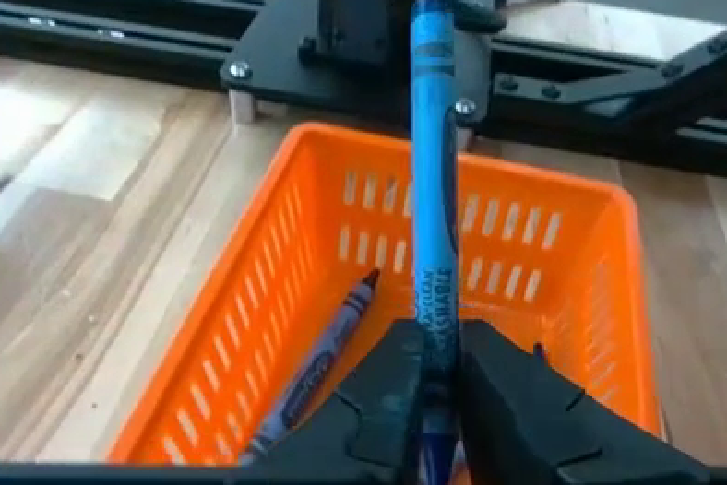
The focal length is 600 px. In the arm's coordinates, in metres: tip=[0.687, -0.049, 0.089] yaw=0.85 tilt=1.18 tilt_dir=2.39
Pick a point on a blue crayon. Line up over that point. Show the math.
Blue crayon: pixel (432, 23)
Spot straight below the gripper: (444, 350)
Gap right in the image: about -0.006 m
Gap up in the image: about 0.040 m
Image right, in the arm's axes = (cos(yaw), sin(yaw)) = (cos(0.85), sin(0.85)) = (0.660, 0.751)
Image up, in the arm's axes = (-sin(yaw), cos(yaw)) = (-0.751, 0.660)
Move = gap right * image right + gap up * image up = -0.006 * (0.660, 0.751) + 0.040 * (-0.751, 0.660) = (-0.034, 0.022) m
Goal = tip + move = (0.687, -0.049) + (-0.034, 0.022) = (0.653, -0.027) m
Length of the move = sqrt((-0.034)^2 + 0.022^2) = 0.040 m
Lined up before the move (within 0.02 m)? 0.040 >= 0.02, so no
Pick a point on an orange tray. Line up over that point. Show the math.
Orange tray: pixel (552, 281)
Spot straight below the gripper: (444, 350)
Gap right in the image: about 0.052 m
Gap up in the image: about 0.082 m
Image right, in the arm's axes = (cos(yaw), sin(yaw)) = (cos(0.85), sin(0.85)) = (0.660, 0.751)
Image up, in the arm's axes = (-sin(yaw), cos(yaw)) = (-0.751, 0.660)
Move = gap right * image right + gap up * image up = 0.052 * (0.660, 0.751) + 0.082 * (-0.751, 0.660) = (-0.027, 0.093) m
Goal = tip + move = (0.687, -0.049) + (-0.027, 0.093) = (0.660, 0.044) m
Length of the move = sqrt((-0.027)^2 + 0.093^2) = 0.097 m
Lined up before the move (within 0.02 m)? 0.097 >= 0.02, so no
